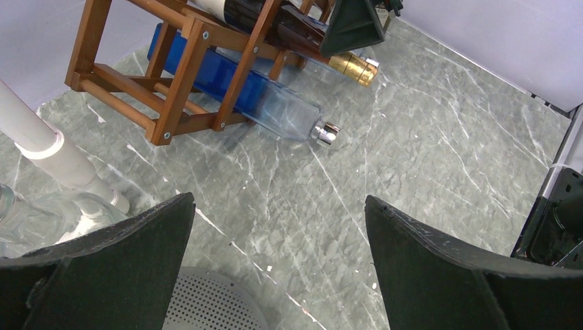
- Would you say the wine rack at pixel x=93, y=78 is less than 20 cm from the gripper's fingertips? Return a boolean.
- false
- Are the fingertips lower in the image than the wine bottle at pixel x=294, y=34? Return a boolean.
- true
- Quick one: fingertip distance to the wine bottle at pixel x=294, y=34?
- 31.6 cm
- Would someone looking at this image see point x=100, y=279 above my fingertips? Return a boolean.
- false
